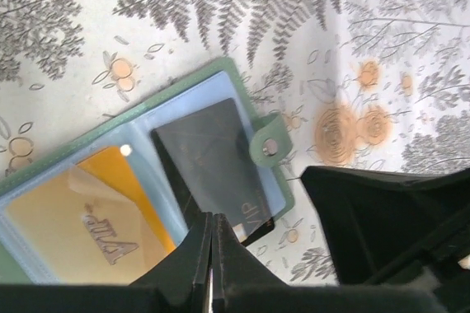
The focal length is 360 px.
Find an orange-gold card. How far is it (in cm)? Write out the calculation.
Pixel: (82, 224)
Edges: (44, 262), (129, 198)
Span in pixels = sqrt((129 - 44)^2 + (262 - 198)^2) = 106 px
Real span ≈ 4.8 cm
Distance = focal length * real span / span in pixels = 360 * 4.8 / 106 = 16.3 cm
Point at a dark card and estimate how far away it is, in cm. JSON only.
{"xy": [200, 143], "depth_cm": 19.2}
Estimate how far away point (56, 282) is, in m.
0.166
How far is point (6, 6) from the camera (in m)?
0.154
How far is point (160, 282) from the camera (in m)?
0.079
